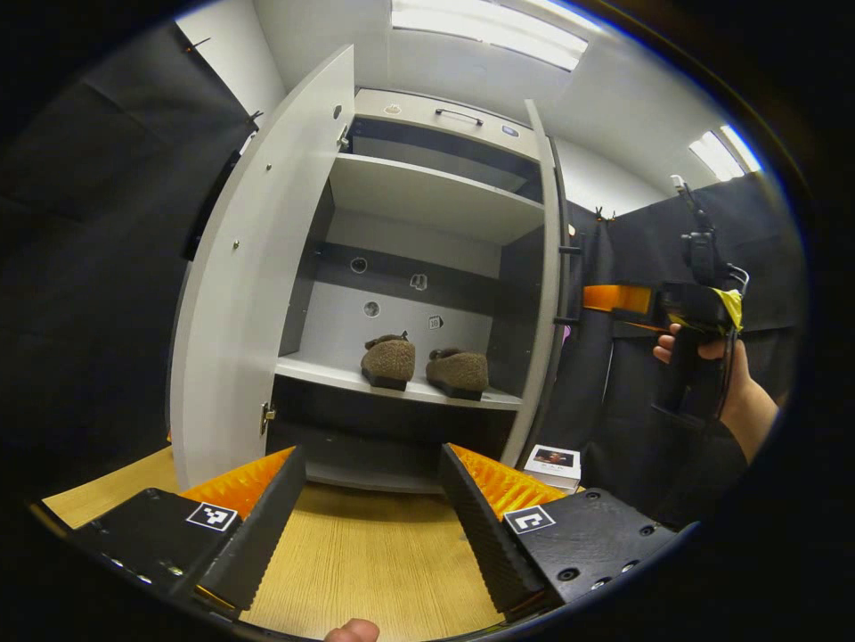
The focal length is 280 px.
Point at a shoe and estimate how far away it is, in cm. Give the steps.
Location: (389, 359)
Opposite edges: (364, 355), (414, 363)
Size in pixels = sqrt((414 - 364)^2 + (363 - 355)^2) = 51 px
Physical size: about 7.8 cm
Depth = focal length * physical size / size in pixels = 280 * 7.8 / 51 = 42.8 cm
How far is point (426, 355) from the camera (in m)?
0.701
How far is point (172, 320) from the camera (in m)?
0.821
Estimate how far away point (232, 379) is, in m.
0.269
